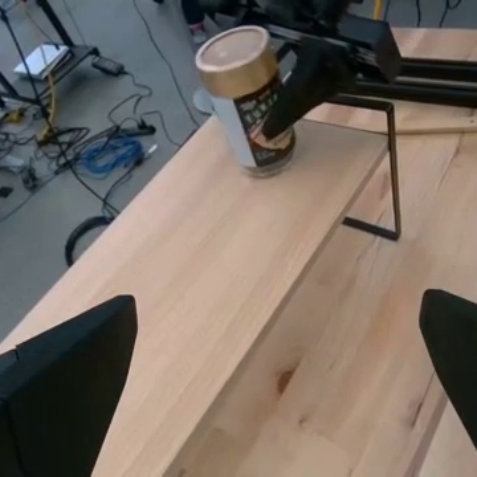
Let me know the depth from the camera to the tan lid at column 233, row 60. ~311 mm
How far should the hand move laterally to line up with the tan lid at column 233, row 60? 17 mm to the left
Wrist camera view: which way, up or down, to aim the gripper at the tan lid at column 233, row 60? up
